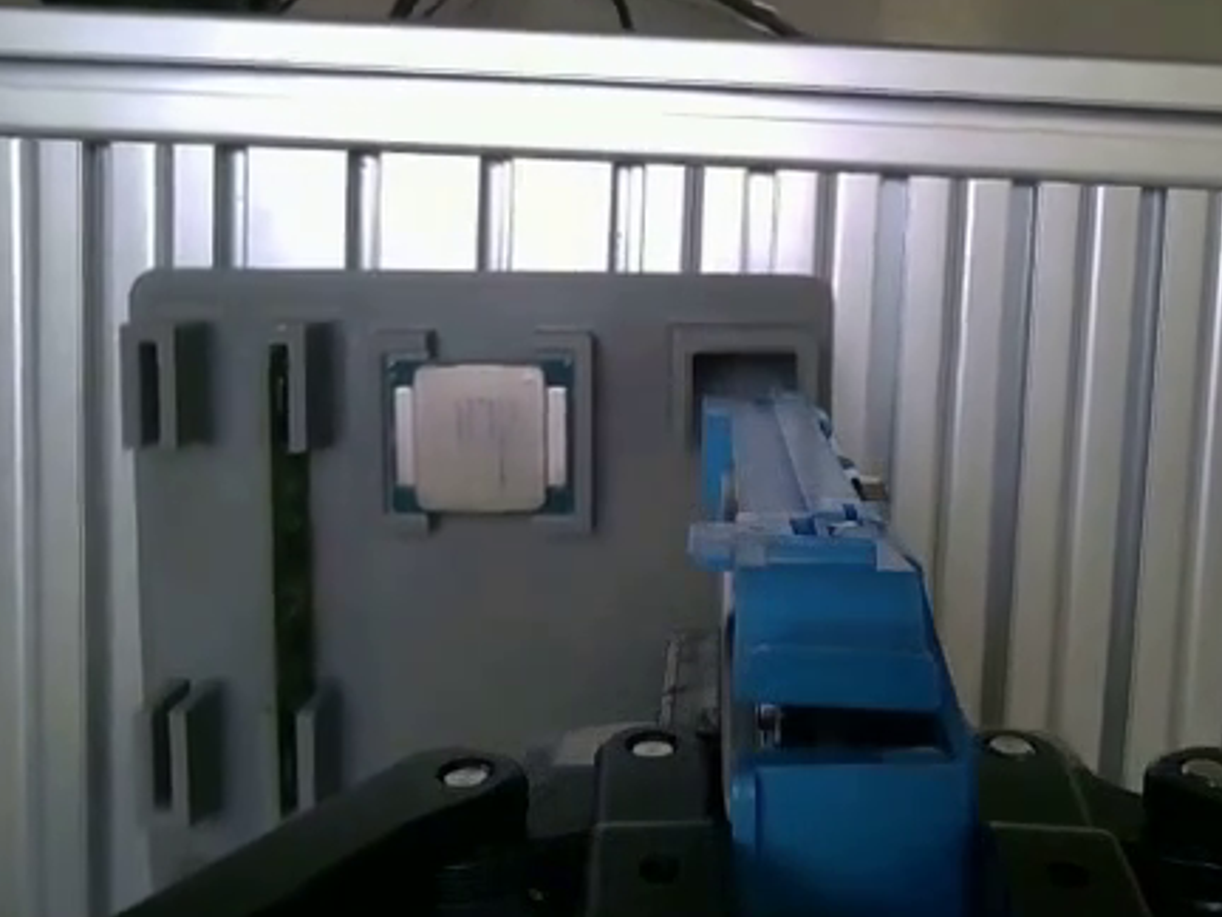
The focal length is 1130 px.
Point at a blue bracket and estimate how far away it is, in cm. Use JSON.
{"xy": [841, 725], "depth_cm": 11.4}
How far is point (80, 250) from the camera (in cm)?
33.1
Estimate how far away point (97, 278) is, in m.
0.333
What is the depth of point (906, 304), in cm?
34.4
